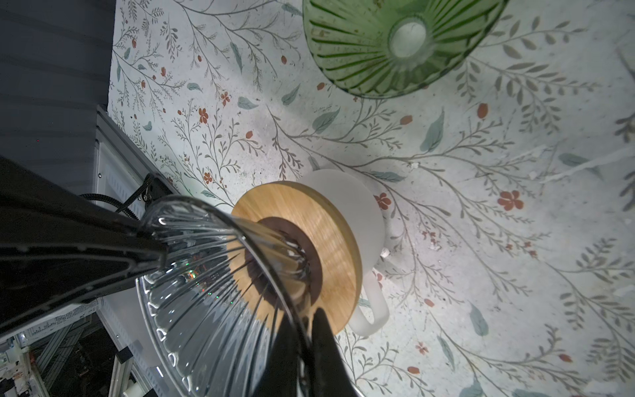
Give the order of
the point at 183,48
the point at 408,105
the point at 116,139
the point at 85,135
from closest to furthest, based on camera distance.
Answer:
the point at 408,105 → the point at 183,48 → the point at 116,139 → the point at 85,135

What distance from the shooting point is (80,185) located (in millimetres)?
498

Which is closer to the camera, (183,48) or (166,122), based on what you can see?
(183,48)

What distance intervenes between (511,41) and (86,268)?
27.1 centimetres

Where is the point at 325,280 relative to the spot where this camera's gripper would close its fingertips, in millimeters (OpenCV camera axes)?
(12, -4, 33)

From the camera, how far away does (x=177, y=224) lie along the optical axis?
0.110 meters

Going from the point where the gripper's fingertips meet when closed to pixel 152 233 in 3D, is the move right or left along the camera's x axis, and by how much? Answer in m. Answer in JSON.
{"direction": "left", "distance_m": 0.075}

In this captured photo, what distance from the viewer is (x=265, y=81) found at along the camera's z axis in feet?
0.786

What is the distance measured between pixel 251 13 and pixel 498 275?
317mm

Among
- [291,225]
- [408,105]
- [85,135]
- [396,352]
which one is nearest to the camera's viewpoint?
[291,225]

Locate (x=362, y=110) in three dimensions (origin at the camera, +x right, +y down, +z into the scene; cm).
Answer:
(5.0, -6.9, 19.6)

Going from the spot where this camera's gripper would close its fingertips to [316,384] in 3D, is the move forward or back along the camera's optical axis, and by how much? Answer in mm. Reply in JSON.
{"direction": "back", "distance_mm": 34}

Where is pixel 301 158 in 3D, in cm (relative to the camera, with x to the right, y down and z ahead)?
(-0.5, -3.4, 23.4)

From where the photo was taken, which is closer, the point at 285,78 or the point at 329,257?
the point at 329,257

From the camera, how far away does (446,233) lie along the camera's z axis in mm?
181

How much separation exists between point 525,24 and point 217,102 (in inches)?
11.20

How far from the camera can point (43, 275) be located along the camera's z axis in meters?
0.101

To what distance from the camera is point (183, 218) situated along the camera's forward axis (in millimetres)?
107

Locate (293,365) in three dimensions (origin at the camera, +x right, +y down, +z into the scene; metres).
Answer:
(-0.004, 0.047, 0.066)

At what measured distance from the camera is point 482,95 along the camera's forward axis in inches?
6.10

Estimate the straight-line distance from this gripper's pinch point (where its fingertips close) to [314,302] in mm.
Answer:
39

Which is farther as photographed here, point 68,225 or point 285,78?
point 285,78

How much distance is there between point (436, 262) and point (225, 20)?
31.7cm

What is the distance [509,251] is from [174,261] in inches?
8.87

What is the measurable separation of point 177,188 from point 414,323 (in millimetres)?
357

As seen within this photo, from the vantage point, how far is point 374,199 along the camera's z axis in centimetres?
20.3

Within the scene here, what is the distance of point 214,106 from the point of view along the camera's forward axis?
28.2 cm
